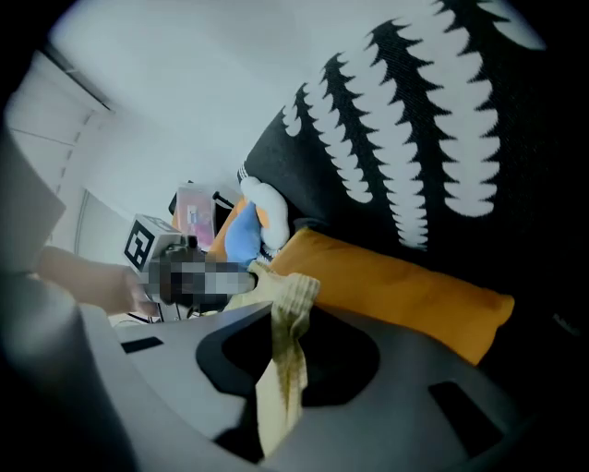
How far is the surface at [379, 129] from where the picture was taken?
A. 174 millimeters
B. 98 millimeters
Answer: B
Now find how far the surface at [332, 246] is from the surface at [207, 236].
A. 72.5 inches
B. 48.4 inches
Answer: B
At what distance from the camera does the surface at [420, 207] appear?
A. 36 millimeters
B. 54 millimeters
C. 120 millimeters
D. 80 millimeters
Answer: C
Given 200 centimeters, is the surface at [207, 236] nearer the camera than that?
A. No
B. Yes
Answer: B
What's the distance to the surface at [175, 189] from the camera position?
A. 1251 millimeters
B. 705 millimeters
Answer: A
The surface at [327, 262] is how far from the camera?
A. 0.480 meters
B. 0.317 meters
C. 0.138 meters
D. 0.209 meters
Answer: D
